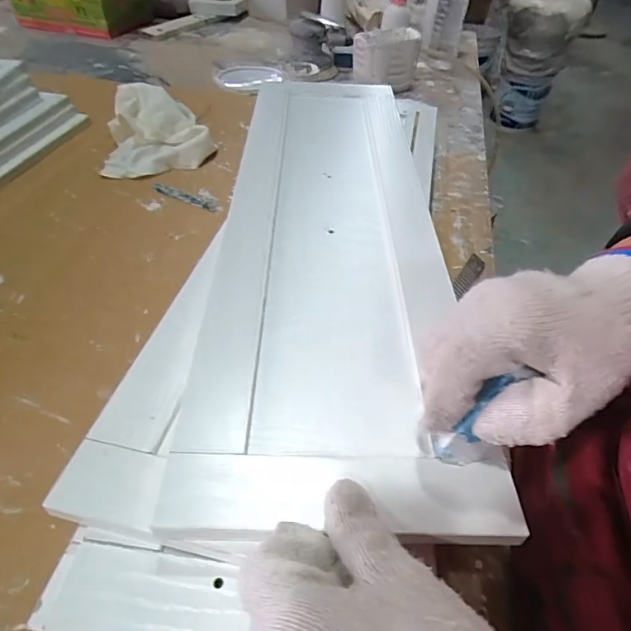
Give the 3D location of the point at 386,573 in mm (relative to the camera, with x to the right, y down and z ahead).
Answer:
(26, 97, 173)

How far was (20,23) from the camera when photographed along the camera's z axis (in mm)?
1030

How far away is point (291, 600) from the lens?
162mm

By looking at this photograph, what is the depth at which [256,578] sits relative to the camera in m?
0.176

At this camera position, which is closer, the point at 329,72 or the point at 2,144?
the point at 2,144

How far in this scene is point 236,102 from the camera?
0.772 m

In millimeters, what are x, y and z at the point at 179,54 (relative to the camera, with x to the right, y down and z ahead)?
(-291, -561, 992)

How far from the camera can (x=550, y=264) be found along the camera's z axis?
2074 millimetres

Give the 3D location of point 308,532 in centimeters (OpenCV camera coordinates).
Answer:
(-0.3, 9.9, 21.1)

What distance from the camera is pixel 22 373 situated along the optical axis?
362mm

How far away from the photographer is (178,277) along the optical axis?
17.99 inches

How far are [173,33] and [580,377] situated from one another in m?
1.136

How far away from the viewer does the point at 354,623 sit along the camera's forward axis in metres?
0.153

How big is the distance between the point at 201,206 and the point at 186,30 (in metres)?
0.749

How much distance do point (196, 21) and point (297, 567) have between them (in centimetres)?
123.6

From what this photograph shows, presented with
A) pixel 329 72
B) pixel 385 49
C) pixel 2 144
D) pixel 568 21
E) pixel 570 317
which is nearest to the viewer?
pixel 570 317

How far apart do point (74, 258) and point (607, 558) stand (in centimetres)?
48.1

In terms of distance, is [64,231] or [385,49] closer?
[64,231]

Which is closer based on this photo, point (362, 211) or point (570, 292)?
point (570, 292)

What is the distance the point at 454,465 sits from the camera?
9.56 inches

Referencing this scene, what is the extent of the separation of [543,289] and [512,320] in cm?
2.7

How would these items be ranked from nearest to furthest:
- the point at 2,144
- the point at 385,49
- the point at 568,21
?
the point at 2,144, the point at 385,49, the point at 568,21

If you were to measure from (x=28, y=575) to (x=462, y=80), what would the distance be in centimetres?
97.1
